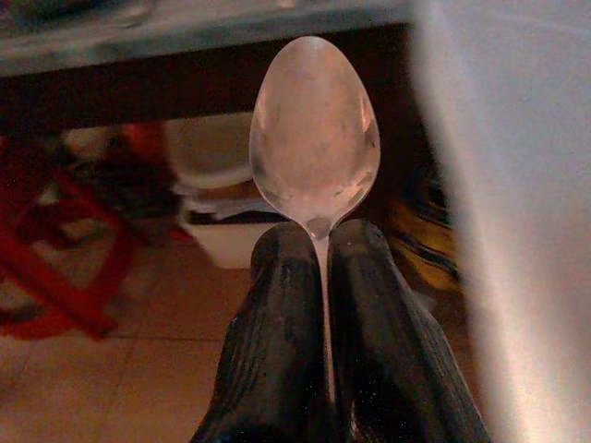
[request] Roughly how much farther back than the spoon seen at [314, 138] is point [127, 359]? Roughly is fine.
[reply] Around 816 mm
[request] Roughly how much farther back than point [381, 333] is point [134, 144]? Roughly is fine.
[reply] Around 888 mm
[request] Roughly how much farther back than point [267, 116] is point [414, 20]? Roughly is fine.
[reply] Around 123 mm
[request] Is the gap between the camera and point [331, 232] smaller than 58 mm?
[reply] No
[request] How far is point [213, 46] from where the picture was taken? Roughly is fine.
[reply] Around 319 mm
